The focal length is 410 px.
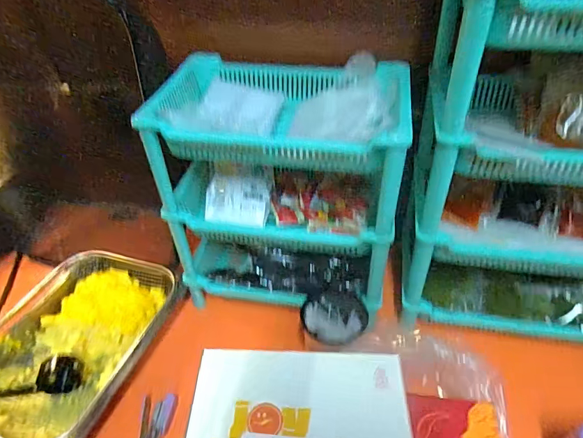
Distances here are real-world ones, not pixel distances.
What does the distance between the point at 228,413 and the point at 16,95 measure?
29.57 inches

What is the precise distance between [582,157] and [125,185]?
86.5cm

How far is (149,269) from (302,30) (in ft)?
1.941

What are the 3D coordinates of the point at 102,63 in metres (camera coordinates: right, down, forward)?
(-0.380, -0.313, 0.831)

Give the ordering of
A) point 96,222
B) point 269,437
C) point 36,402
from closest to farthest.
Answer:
1. point 269,437
2. point 36,402
3. point 96,222

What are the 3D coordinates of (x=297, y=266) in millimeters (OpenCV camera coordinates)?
(9, 75, 664)

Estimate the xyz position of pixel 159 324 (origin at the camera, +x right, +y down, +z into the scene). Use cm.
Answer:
(-19.5, 15.6, 60.9)

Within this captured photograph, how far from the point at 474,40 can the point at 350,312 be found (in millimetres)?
386

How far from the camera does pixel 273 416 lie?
0.203m

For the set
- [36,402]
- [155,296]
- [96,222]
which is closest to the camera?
[36,402]

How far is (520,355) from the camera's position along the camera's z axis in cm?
63.7

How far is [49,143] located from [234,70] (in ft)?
1.457

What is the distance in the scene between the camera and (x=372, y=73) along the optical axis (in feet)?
1.796

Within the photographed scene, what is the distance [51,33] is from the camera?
2.410 feet

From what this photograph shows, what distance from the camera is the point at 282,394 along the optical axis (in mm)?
212

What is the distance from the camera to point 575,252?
1.760 feet

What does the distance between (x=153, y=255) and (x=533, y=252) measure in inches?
32.00

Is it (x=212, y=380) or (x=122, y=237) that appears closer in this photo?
(x=212, y=380)

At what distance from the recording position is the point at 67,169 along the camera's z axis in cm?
84.8

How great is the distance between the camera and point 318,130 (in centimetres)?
52.3

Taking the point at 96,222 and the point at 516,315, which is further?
the point at 96,222

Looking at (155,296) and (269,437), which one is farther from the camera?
(155,296)

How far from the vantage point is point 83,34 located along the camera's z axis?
0.783 metres
